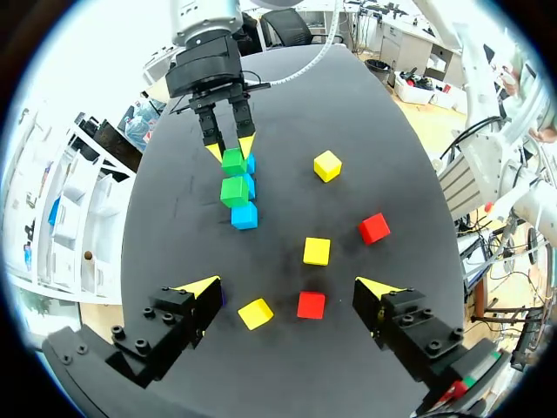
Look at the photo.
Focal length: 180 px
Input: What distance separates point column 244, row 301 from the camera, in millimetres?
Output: 233 millimetres.
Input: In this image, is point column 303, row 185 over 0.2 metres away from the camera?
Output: Yep.
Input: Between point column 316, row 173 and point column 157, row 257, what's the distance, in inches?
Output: 12.7 inches.
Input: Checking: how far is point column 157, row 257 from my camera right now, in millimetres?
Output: 275 millimetres.
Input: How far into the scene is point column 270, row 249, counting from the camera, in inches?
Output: 10.0 inches.
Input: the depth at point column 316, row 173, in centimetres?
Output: 28.5 centimetres.
